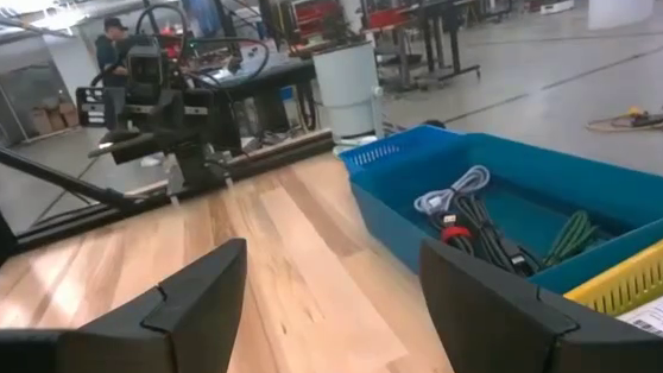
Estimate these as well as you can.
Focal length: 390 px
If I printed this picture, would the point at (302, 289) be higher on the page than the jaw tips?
no
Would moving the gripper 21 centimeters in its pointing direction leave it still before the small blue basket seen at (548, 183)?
yes
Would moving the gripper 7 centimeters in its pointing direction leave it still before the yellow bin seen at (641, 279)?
yes
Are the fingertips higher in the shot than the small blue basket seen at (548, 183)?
no
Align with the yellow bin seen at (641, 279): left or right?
right
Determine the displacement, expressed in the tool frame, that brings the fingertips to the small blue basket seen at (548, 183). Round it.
25 centimeters to the right, 8 centimeters down, 28 centimeters forward
